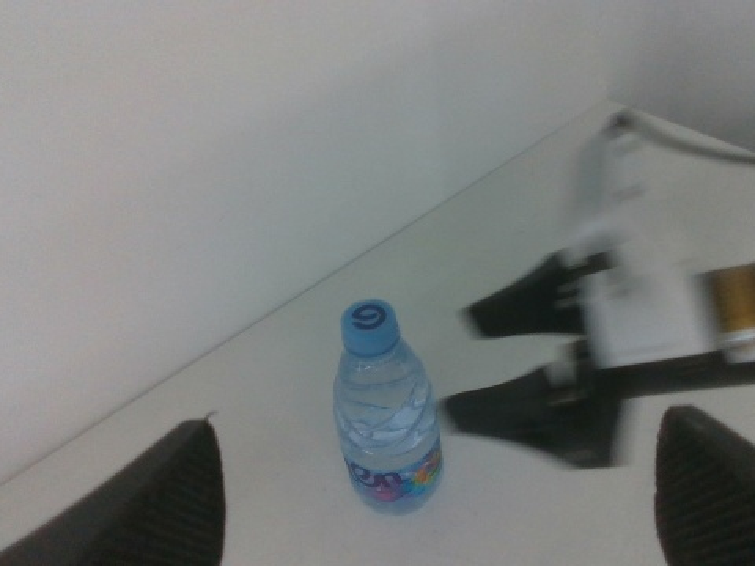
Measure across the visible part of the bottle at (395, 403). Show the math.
True span ~ 6.1 cm
Endpoints: (333, 416), (433, 396)
Span in the image = sqrt((433 - 333)**2 + (416 - 396)**2) = 102 px
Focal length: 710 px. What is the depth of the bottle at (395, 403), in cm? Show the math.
Depth = focal length * true span / span in the image = 710 * 6.1 / 102 = 42.5 cm
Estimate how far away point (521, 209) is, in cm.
76.9
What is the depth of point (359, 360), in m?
0.396
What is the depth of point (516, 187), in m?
0.801
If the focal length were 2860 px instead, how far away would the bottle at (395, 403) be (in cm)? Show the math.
Depth = focal length * true span / span in the image = 2860 * 6.1 / 102 = 171.0 cm
